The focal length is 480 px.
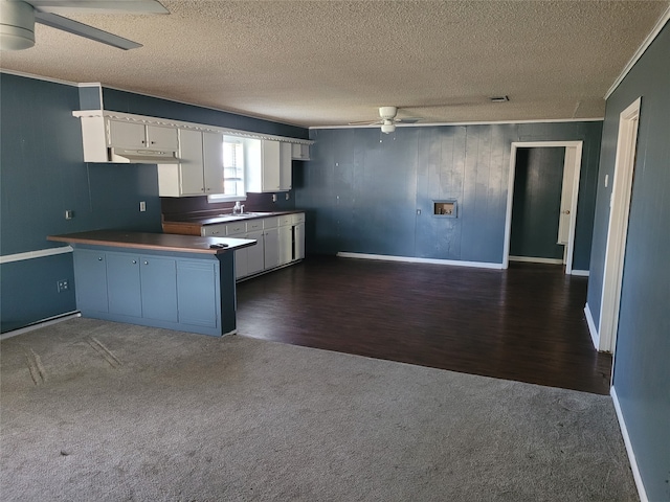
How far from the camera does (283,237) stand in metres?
7.66

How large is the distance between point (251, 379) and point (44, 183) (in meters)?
2.78

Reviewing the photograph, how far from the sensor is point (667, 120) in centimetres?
234

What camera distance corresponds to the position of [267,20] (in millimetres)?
2602

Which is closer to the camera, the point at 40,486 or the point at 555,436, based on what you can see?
the point at 40,486

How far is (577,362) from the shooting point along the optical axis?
12.7 ft

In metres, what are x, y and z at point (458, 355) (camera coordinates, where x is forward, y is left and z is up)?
(4.01, -1.03, -0.87)

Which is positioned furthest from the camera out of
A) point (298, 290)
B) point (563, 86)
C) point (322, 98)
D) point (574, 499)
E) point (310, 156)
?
point (310, 156)

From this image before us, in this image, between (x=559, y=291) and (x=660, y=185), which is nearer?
(x=660, y=185)

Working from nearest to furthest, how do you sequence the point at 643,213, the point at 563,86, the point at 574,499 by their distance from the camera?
the point at 574,499 < the point at 643,213 < the point at 563,86

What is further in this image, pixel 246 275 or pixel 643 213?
pixel 246 275

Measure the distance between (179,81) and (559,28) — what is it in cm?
322

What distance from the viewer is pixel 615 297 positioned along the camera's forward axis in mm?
3908

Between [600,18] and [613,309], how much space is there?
7.91 feet

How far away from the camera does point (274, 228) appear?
740cm

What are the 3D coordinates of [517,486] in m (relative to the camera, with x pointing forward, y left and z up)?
(2.32, -0.89, -1.15)

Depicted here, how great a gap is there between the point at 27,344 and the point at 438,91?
4401mm

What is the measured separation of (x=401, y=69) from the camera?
3715mm

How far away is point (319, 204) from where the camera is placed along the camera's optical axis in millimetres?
8828

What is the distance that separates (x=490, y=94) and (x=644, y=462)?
12.2 ft

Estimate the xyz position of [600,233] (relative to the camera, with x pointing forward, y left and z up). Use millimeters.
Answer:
(4609, -2560, 167)

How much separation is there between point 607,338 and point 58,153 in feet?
17.2

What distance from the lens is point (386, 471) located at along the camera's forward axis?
96.1 inches
